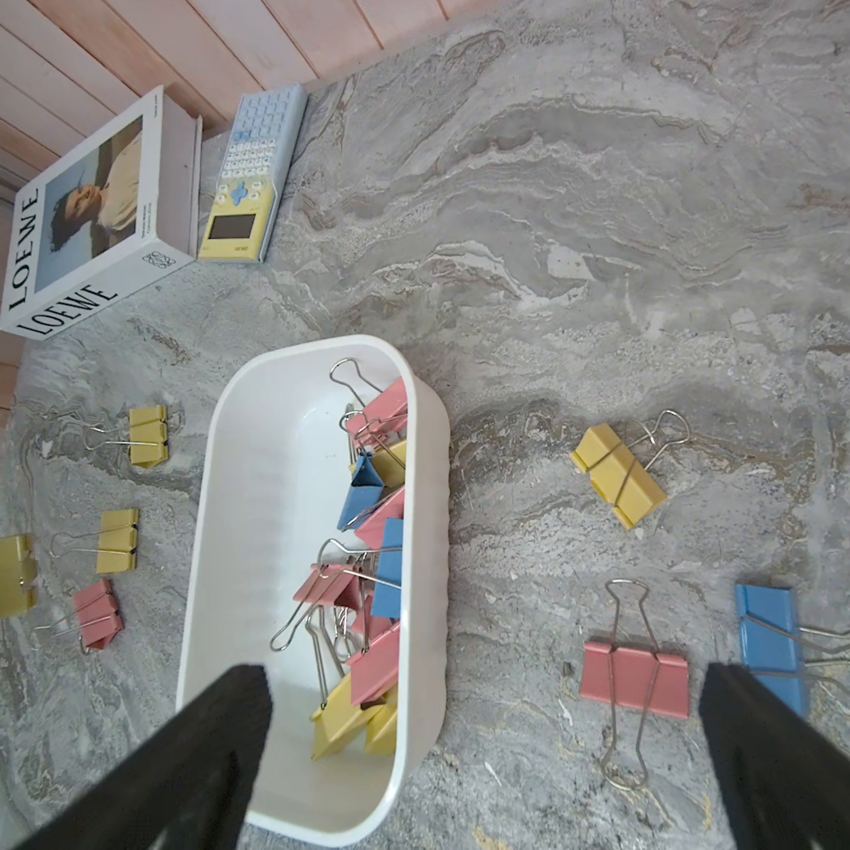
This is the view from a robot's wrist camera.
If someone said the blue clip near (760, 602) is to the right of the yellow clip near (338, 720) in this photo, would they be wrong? no
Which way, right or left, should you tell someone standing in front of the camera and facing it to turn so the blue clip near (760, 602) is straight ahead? left
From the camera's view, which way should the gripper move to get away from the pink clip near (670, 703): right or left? left
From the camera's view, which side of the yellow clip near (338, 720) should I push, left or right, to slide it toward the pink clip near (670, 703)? left
